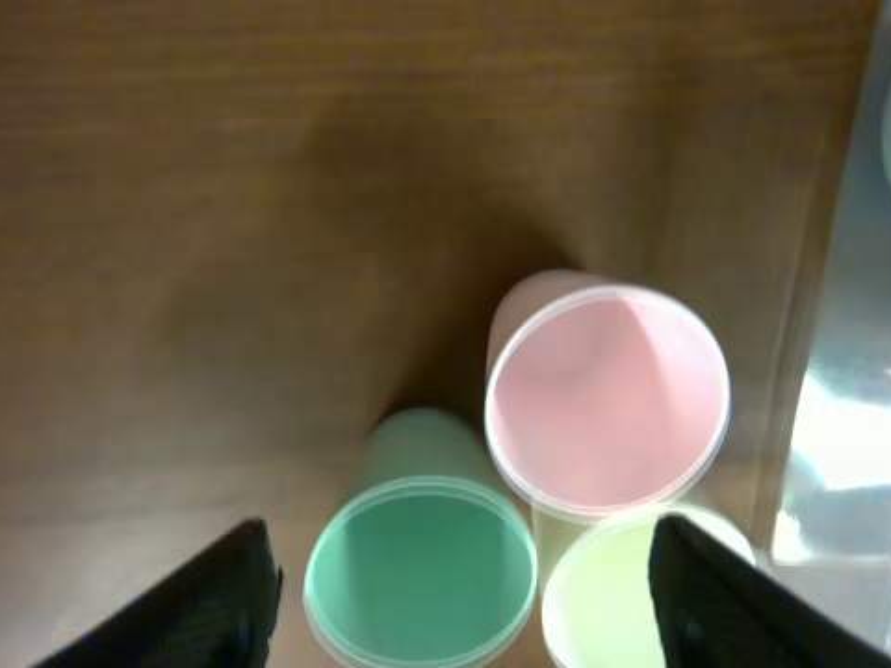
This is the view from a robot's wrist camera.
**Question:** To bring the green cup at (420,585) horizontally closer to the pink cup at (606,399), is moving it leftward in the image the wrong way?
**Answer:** Yes.

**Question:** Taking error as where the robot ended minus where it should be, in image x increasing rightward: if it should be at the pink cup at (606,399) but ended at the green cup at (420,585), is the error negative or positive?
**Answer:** Negative.

